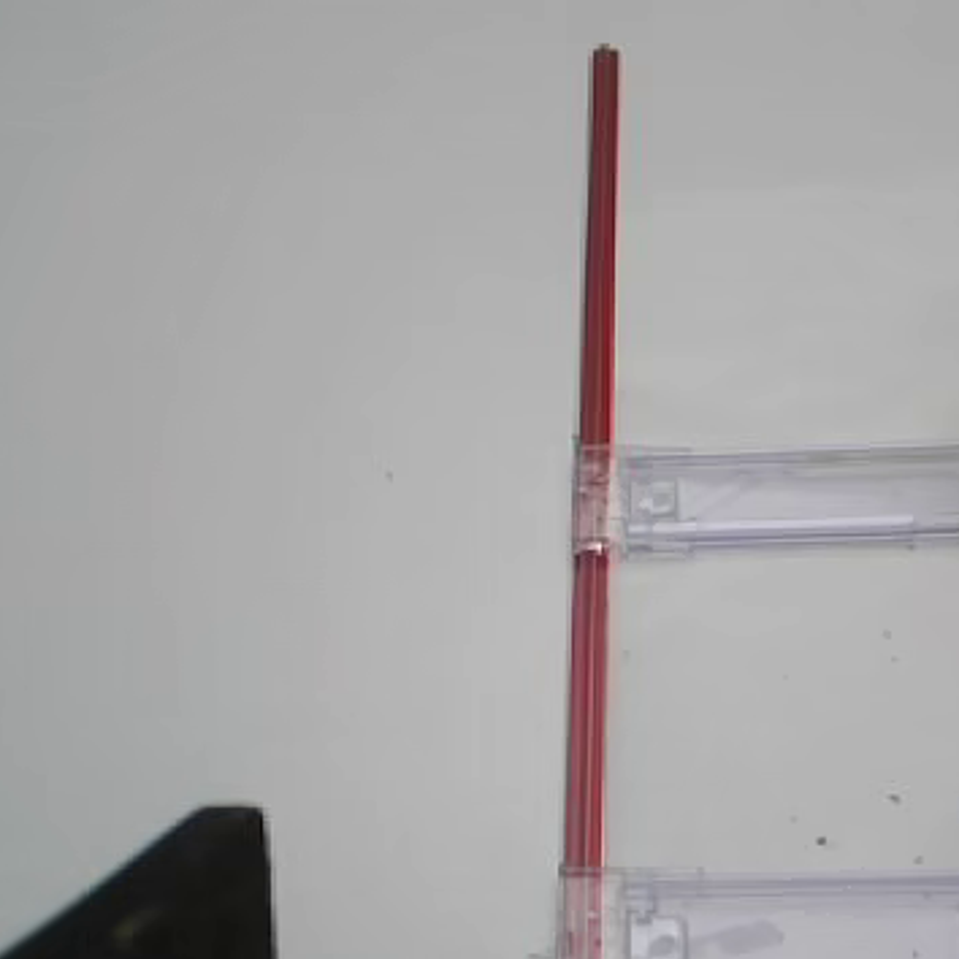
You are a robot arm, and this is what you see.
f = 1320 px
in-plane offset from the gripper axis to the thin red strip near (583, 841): Left: 0.7 cm and down: 12.0 cm.
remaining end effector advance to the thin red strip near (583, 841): 19.9 cm.
